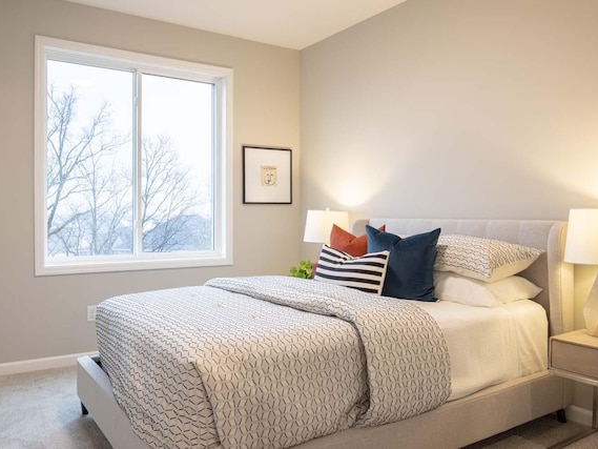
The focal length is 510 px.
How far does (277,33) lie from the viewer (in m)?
4.34

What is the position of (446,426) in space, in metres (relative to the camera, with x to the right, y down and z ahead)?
(0.62, 0.85, 2.14)

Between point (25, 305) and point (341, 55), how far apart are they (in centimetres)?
312

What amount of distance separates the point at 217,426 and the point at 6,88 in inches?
119

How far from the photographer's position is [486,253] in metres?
2.57

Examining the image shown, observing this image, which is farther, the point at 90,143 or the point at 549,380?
the point at 90,143

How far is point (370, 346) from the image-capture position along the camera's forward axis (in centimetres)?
193

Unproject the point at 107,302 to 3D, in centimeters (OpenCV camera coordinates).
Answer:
(-100, 41, 265)

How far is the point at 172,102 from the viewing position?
170 inches

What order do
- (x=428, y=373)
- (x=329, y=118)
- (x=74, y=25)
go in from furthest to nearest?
(x=329, y=118) > (x=74, y=25) > (x=428, y=373)

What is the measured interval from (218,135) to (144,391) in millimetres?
2982

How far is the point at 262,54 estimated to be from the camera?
4.58m

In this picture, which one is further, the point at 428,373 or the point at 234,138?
the point at 234,138

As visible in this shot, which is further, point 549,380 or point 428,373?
point 549,380

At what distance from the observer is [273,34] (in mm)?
4363

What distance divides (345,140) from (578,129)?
1.95 meters

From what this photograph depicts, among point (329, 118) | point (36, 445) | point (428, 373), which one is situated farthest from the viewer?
point (329, 118)

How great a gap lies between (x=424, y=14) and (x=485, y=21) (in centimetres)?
54

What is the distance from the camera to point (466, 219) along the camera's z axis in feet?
10.6

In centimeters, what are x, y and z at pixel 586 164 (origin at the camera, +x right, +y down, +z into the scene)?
(149, -31, 264)

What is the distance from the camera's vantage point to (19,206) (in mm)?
3551

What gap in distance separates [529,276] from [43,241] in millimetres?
3211

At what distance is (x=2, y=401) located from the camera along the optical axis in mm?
2991
